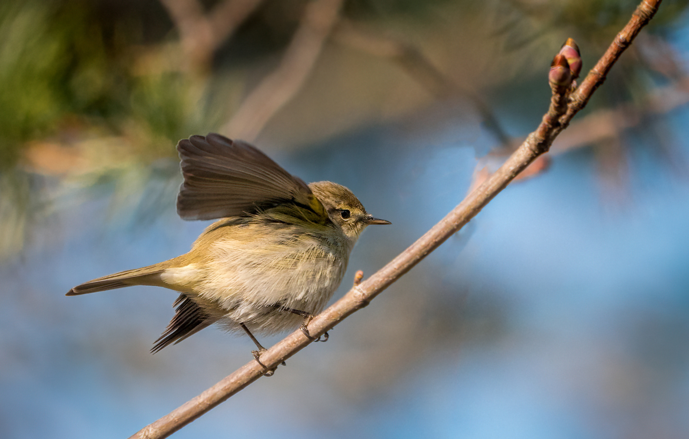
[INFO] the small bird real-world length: 3.9 inches.
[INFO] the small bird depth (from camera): 10.4 inches.
